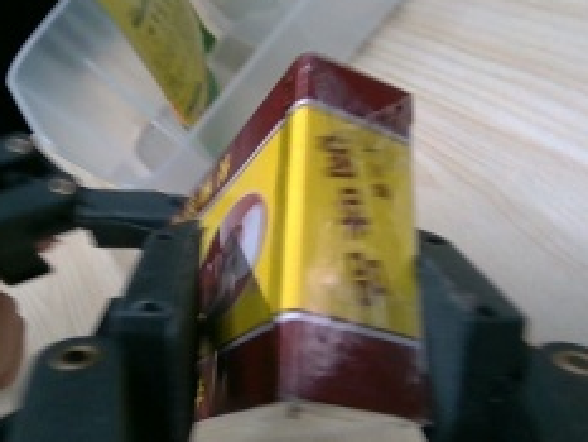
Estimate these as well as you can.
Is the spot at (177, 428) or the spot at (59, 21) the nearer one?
The spot at (177, 428), it seems.
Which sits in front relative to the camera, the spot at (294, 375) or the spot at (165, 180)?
the spot at (294, 375)
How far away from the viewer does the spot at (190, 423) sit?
Looks like 8.0 cm.
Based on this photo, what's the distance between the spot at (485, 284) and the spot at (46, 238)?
roughly 13.3 cm
